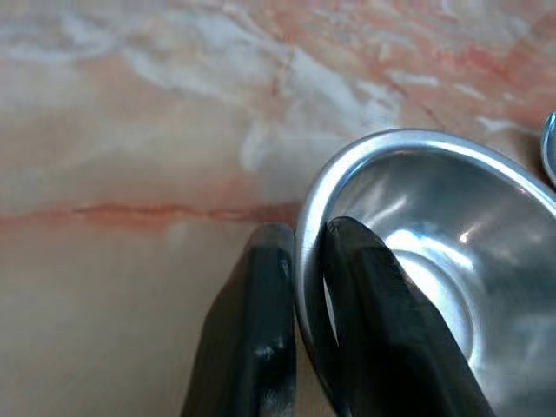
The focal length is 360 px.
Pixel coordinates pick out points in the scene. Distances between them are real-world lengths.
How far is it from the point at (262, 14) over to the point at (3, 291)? 208 millimeters
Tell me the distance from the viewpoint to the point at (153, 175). 150 millimeters
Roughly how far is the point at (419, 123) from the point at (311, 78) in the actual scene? 69 millimeters
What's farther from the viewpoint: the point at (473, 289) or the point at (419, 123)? The point at (419, 123)
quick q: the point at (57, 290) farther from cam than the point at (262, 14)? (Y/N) N
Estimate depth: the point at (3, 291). 114 millimeters
